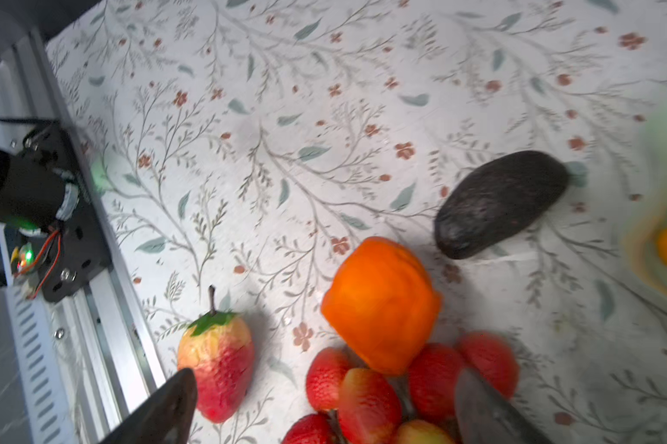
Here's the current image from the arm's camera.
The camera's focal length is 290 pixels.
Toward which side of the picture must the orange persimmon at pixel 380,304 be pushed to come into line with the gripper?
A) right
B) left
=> B) left
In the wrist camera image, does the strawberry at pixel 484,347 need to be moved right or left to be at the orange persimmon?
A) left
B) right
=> A) left
